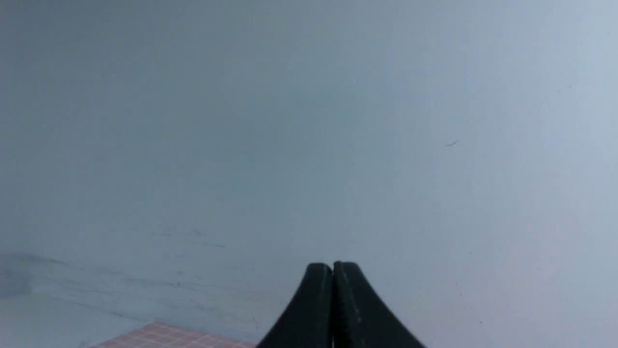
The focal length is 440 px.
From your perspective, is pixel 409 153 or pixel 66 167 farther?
pixel 66 167

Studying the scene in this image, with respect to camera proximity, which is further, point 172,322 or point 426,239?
point 172,322

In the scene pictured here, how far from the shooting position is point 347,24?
0.530 m

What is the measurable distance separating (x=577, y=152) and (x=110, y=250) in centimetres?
64.2

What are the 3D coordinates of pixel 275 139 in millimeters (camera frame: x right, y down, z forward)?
(-56, -55, 572)

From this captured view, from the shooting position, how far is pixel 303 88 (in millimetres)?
555

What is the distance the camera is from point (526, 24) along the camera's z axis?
1.522ft

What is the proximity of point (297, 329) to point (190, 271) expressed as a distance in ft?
1.914

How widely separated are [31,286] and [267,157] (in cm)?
49.3

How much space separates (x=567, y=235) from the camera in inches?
18.20

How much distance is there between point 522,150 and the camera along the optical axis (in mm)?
472

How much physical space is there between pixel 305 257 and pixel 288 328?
19.26 inches

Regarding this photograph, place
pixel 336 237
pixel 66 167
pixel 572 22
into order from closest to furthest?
pixel 572 22
pixel 336 237
pixel 66 167

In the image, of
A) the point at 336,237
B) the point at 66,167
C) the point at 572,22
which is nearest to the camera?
the point at 572,22

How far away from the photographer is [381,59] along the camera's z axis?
0.519 m

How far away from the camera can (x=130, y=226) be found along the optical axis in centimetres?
66.2

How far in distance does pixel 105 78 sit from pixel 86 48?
60mm

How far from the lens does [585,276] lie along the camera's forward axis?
18.04 inches

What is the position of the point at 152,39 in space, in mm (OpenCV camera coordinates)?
(-238, -204, 632)

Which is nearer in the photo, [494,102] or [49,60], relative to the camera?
[494,102]

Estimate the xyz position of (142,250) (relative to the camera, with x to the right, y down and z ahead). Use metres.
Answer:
(-0.263, 0.102, 0.656)

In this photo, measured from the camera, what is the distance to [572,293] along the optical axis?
1.519 feet

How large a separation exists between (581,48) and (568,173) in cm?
12.8
